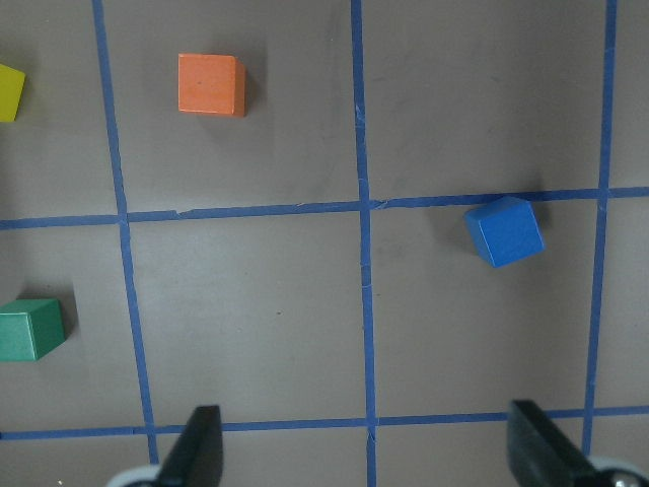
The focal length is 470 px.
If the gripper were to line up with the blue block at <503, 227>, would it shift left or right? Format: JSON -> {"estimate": "right"}
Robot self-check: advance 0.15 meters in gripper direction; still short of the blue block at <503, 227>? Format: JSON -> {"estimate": true}
